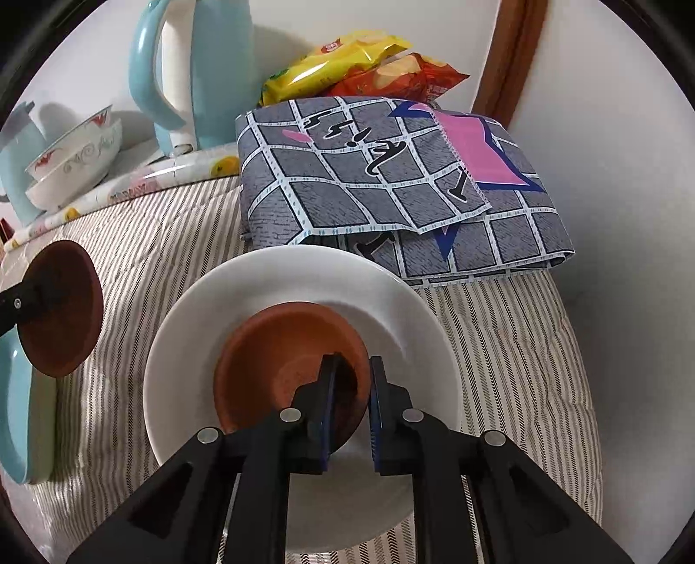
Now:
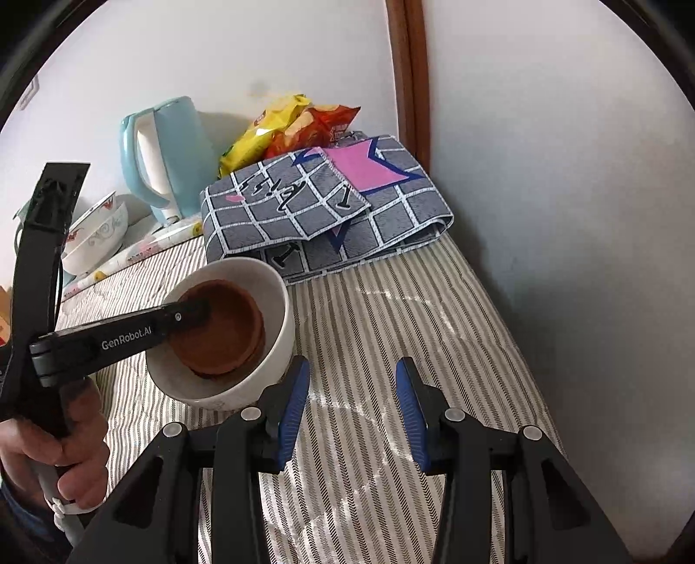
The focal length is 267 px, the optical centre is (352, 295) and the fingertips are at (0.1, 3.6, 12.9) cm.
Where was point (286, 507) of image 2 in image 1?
out of view
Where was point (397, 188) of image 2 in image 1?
[519, 195]
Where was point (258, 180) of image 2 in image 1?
[335, 119]
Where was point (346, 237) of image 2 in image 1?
[456, 239]
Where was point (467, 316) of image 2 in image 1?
[567, 370]
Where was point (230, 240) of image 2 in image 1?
[311, 207]
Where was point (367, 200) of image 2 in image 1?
[486, 198]
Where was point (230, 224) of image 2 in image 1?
[303, 177]
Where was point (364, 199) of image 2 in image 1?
[483, 195]
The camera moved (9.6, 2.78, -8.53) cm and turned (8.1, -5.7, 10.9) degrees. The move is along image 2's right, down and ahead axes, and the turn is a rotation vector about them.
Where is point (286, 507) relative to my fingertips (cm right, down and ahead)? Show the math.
Match in image 1: out of view, so can't triangulate
Depth ≈ 13.4 cm
Right of the camera ≈ -4.5 cm
Down from the camera ≈ 14.3 cm
Offset = (right, down, depth) - fingertips = (-4.5, 14.3, 13.4) - (0.1, 3.6, 12.9) = (-4.6, 10.7, 0.5) cm
Would the fingertips close on that exact spot? no
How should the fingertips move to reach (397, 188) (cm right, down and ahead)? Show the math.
Match in image 1: (519, 195)
Lens distortion: too large to triangulate
Depth ≈ 26.8 cm
Right of the camera ≈ 4.8 cm
Down from the camera ≈ -11.5 cm
Offset = (right, down, depth) - fingertips = (4.8, -11.5, 26.8) - (0.1, 3.6, 12.9) = (4.7, -15.1, 13.9) cm
Would the fingertips close on that exact spot? no
